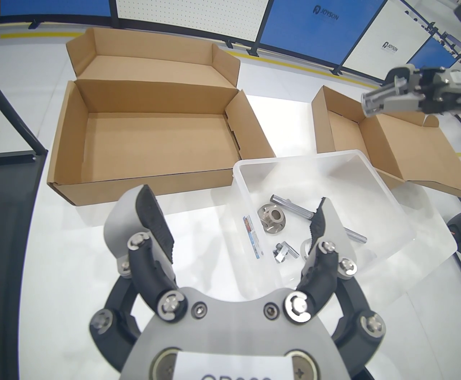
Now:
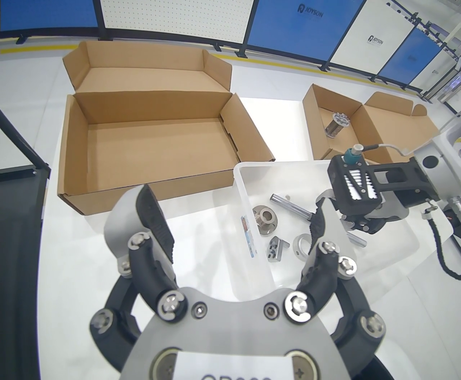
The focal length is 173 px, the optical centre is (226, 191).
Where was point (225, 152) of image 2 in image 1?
[227, 150]
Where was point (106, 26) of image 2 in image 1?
[119, 16]
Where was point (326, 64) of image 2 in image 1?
[338, 67]
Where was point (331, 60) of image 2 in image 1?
[344, 64]
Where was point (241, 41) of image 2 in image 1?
[254, 40]
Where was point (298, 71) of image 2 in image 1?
[310, 73]
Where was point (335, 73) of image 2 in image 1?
[347, 77]
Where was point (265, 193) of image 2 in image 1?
[266, 193]
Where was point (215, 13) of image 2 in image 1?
[229, 9]
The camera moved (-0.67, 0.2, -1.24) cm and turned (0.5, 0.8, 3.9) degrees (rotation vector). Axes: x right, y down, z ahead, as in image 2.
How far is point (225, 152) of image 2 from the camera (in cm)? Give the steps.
Match in image 1: (227, 150)
Lens distortion: small
With the camera's turn undone = (227, 150) rotated by (-0.5, -0.8, -3.9) degrees = (222, 152)
Parallax in x = 222 − 225 = -3 px, too small to triangulate
Depth ≈ 39.3 cm
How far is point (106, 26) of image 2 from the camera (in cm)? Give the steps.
Match in image 1: (119, 16)
Lens distortion: too large to triangulate
Depth ≈ 126.3 cm
